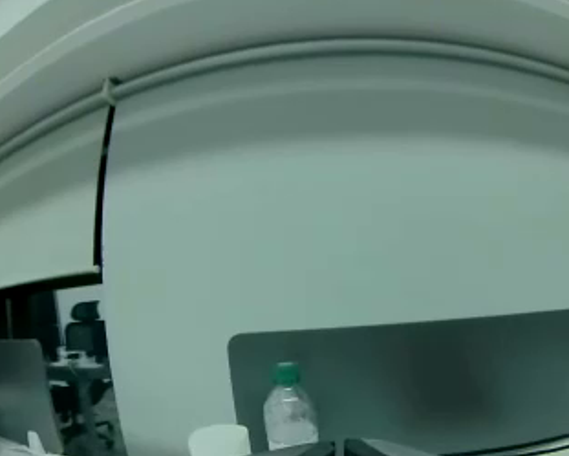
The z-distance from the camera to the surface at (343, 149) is seventy centimetres.
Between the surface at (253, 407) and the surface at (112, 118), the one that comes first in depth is the surface at (253, 407).
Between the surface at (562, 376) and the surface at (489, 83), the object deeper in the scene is the surface at (489, 83).
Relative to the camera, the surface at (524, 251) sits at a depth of fifty-five centimetres.
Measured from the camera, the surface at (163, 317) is sixty-nine centimetres away.
